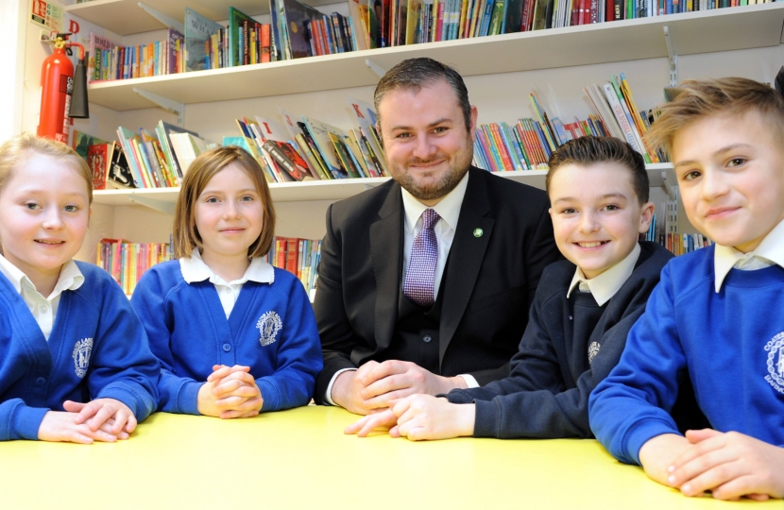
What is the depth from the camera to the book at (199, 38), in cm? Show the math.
Opposite edges: (188, 7), (188, 71)
Actual size across the line of sight ≈ 29.1 cm
Apparent size = 71 - 7 = 64 px
Focal length ≈ 670 px
Distance from the camera = focal length × actual size / apparent size = 670 × 29.1 / 64 = 304.6 cm
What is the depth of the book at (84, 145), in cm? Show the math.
Opposite edges: (73, 130), (106, 142)
Actual size across the line of sight ≈ 17.0 cm
Apparent size = √((106 - 73)² + (142 - 130)²) = 35 px
Distance from the camera = focal length × actual size / apparent size = 670 × 17.0 / 35 = 325.4 cm
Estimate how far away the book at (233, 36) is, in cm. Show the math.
Opposite edges: (235, 7), (232, 66)
Actual size across the line of sight ≈ 26.2 cm
Apparent size = √((235 - 232)² + (66 - 7)²) = 59 px
Distance from the camera = focal length × actual size / apparent size = 670 × 26.2 / 59 = 297.5 cm
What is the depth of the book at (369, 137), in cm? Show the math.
Opposite edges: (359, 100), (386, 175)
Actual size across the line of sight ≈ 32.2 cm
Apparent size = √((386 - 359)² + (175 - 100)²) = 80 px
Distance from the camera = focal length × actual size / apparent size = 670 × 32.2 / 80 = 269.7 cm
